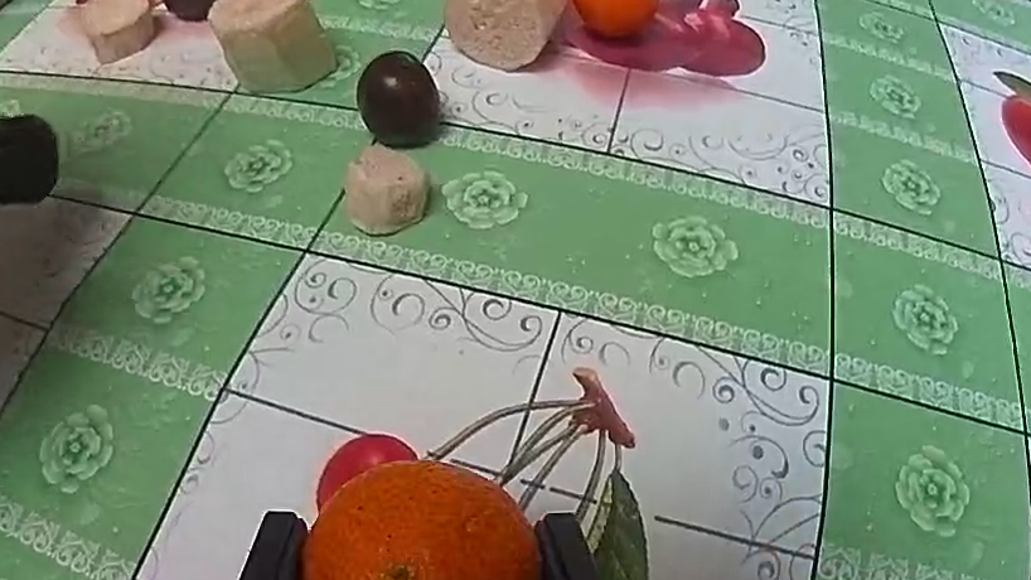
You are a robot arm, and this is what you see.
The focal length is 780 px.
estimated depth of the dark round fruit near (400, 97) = 8 inches.
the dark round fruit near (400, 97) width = 1 inch.
